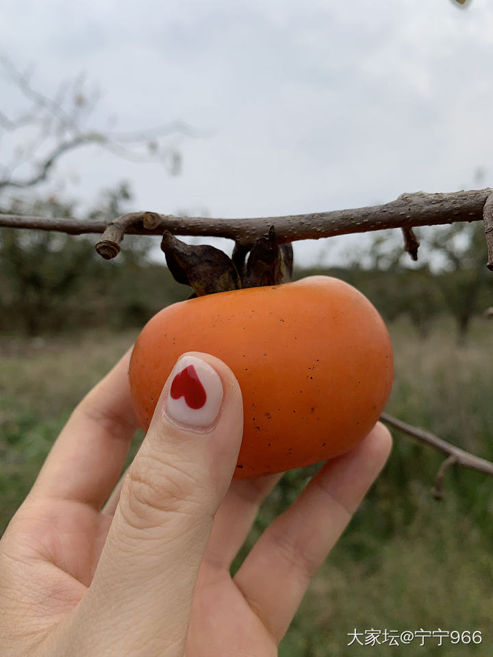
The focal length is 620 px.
### will need to grip the ripe fruit at [279, 366], how wide is it
Report lengths in cm. Answer in a sentence.
The real width of the ripe fruit at [279, 366] is roughly 5.5 cm.

### Given the dried calyx at [226, 268] and the ripe fruit at [279, 366], return the one farther from the camera. Answer in a sentence.
Looking at the dried calyx at [226, 268] and the ripe fruit at [279, 366], the one further back is the dried calyx.

